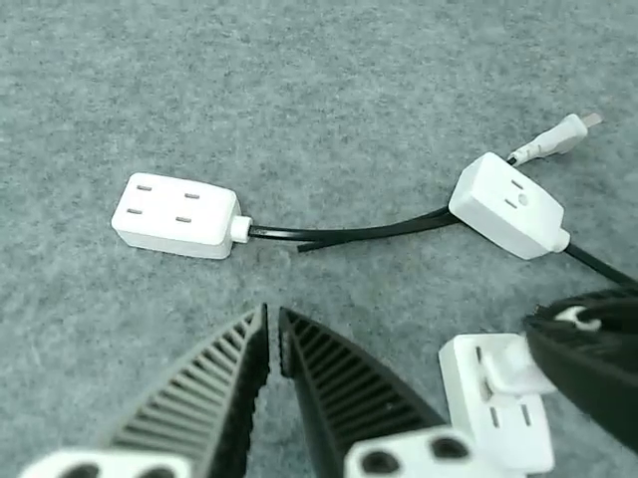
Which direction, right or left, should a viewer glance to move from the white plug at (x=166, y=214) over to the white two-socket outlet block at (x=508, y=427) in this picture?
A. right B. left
A

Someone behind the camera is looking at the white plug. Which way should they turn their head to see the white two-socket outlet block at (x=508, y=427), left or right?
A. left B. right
B

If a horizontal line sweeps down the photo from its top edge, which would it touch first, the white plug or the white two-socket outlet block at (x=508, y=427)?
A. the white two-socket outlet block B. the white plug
B

